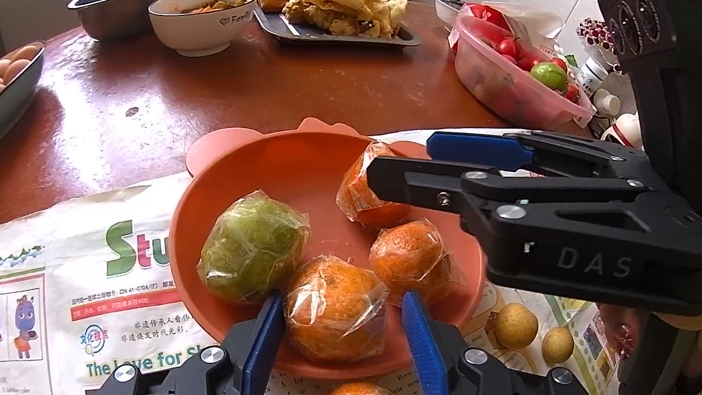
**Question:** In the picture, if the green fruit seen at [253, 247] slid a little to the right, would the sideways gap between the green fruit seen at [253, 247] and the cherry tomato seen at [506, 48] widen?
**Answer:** no

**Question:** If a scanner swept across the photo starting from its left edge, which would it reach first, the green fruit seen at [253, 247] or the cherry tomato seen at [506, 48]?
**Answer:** the green fruit

